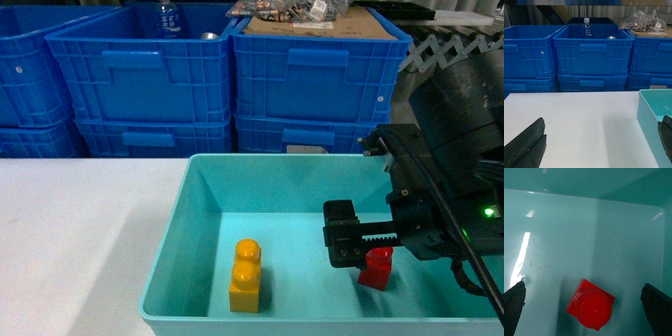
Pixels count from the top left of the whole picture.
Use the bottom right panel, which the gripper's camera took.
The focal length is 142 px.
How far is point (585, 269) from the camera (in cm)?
16.0
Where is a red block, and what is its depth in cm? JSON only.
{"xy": [590, 309], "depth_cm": 10.0}
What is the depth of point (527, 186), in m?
0.164
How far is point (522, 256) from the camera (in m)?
0.166
